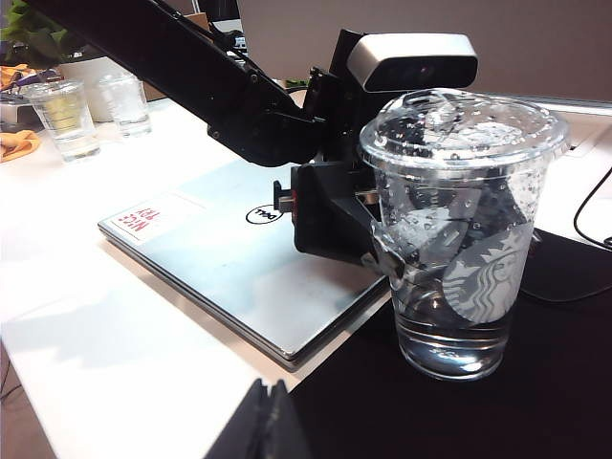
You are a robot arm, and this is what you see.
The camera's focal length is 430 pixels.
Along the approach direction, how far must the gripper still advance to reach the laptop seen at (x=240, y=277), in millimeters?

Approx. 222 mm

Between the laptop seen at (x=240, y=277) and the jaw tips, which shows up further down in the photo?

The jaw tips

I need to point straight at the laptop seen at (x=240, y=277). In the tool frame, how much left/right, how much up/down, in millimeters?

Left 54 mm, down 141 mm

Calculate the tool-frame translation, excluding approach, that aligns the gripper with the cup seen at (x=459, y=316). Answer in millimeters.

Right 83 mm, down 75 mm

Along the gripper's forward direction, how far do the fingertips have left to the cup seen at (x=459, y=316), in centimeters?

Approx. 10.8 cm

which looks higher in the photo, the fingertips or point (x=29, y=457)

The fingertips

